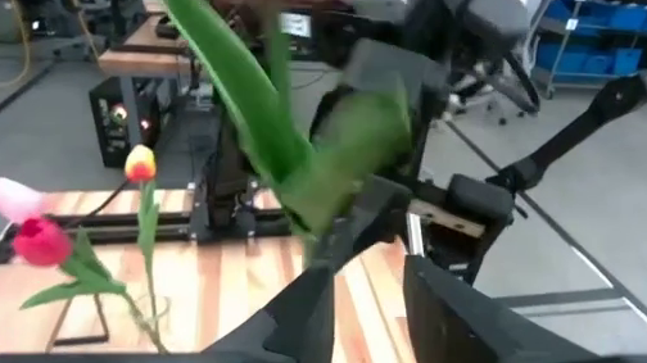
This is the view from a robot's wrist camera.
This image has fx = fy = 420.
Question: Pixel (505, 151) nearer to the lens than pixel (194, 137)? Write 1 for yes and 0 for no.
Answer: 0

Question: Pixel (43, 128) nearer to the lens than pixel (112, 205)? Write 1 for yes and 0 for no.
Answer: 0

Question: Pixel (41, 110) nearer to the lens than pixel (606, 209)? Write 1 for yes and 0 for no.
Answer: 0

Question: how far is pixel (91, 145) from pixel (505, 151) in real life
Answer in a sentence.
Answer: The direct distance between pixel (505, 151) and pixel (91, 145) works out to 10.4 ft.

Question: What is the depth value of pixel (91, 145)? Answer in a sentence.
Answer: The camera is separated from pixel (91, 145) by 9.3 ft.

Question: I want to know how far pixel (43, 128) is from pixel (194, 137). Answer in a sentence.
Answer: As the crow flies, pixel (43, 128) to pixel (194, 137) is 3.7 ft.

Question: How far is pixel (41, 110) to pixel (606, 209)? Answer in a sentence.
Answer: The straight-line distance between pixel (41, 110) and pixel (606, 209) is 13.9 ft.

